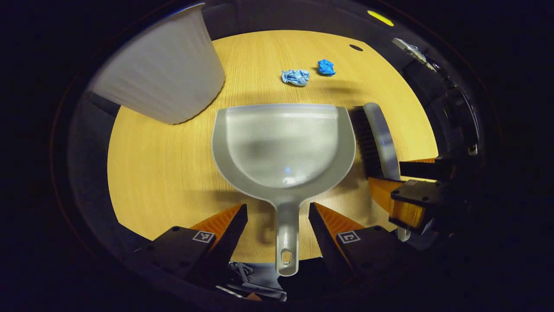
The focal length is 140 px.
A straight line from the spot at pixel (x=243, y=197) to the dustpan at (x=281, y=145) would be 9.1 centimeters long.
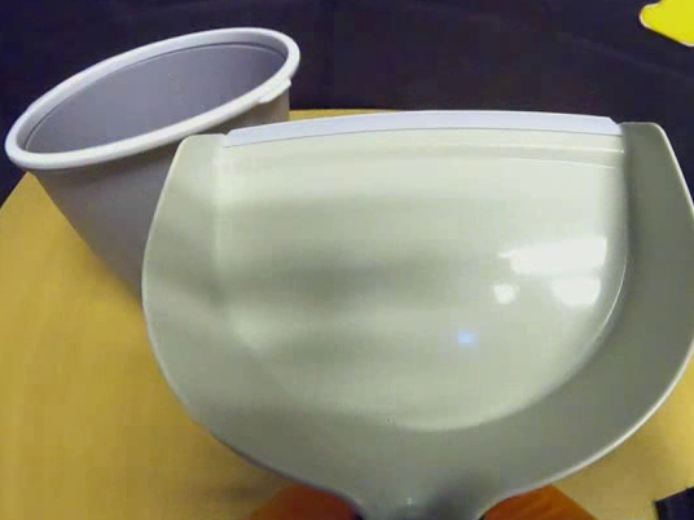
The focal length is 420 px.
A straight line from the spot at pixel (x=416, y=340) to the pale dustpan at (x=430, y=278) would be 2.4 centimeters long.
